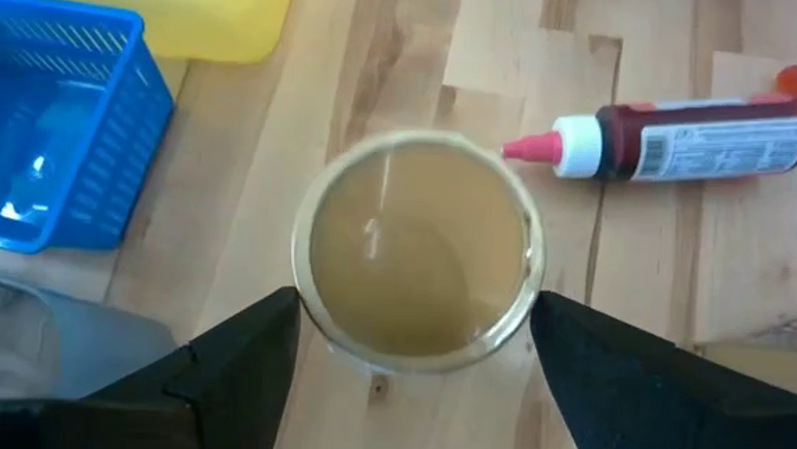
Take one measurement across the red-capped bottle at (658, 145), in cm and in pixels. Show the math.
Real span ≈ 3.2 cm
Edges: (653, 105), (663, 180)
Span in the image = √((663 - 653)² + (180 - 105)²) = 76 px
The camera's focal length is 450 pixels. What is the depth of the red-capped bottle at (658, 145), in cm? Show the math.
Distance from the camera = focal length · real span / span in the image = 450 · 3.2 / 76 = 18.9 cm
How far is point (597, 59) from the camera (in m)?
0.231
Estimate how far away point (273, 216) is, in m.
0.225
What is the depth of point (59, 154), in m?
0.245
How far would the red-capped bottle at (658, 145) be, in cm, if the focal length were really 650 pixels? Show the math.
Distance from the camera = focal length · real span / span in the image = 650 · 3.2 / 76 = 27.4 cm
